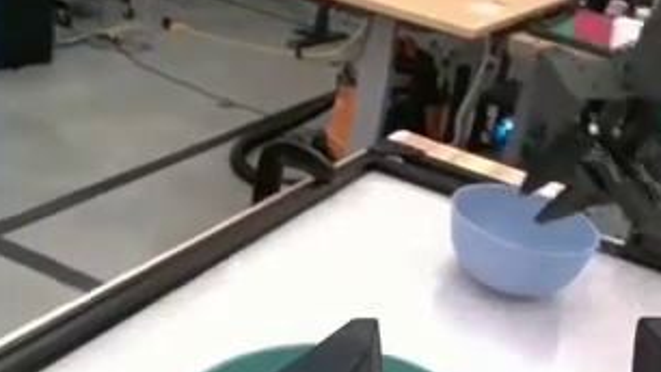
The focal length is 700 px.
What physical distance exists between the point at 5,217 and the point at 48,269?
1.124 feet

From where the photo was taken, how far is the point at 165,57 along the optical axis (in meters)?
4.13

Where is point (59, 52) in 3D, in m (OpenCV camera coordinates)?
(-1.381, -0.682, 3.952)

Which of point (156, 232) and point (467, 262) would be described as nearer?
point (467, 262)

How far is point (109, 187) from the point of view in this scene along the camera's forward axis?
2633mm

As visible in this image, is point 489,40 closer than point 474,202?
No

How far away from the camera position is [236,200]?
106.58 inches

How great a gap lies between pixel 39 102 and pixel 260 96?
1039 millimetres

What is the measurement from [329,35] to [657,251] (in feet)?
14.49

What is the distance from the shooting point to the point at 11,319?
1865 millimetres

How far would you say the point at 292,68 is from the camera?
14.572ft

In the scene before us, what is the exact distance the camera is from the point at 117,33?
4.31m

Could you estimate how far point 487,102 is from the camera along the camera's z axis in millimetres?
2760

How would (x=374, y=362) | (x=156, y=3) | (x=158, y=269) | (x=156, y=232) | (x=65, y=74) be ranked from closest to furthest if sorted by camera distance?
(x=374, y=362)
(x=158, y=269)
(x=156, y=232)
(x=65, y=74)
(x=156, y=3)

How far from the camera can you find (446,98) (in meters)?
2.83

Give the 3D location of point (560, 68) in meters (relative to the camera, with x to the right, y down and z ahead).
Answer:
(0.170, -0.087, 0.503)

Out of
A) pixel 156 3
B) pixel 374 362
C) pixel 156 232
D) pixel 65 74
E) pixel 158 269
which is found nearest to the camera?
pixel 374 362

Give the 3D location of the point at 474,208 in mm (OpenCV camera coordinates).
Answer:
(156, 24, 743)

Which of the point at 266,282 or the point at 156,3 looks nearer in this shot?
the point at 266,282

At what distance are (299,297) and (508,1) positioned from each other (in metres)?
2.26

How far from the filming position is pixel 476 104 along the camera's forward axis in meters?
2.73

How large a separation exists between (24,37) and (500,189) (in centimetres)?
319.8

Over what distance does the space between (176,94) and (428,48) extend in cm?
144.5
